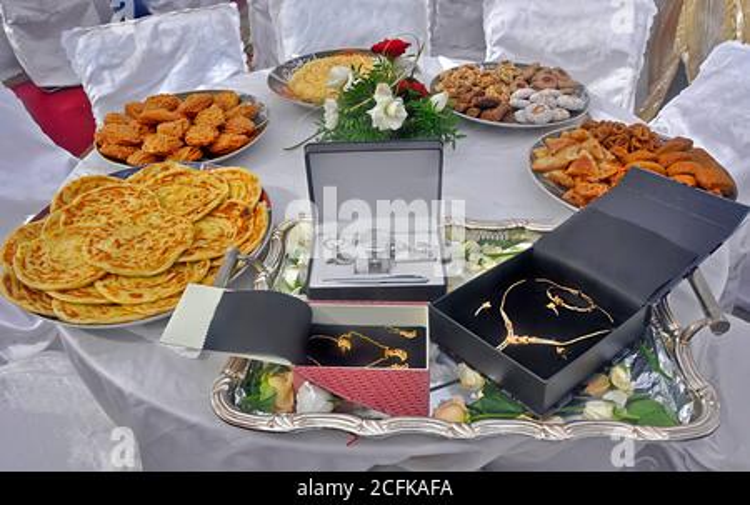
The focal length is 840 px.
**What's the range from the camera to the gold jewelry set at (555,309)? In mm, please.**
Roughly 944 millimetres.

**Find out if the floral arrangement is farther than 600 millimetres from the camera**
Yes.

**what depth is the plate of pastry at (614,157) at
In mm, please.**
Roughly 1157 millimetres.

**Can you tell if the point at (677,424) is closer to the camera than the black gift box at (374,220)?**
Yes.

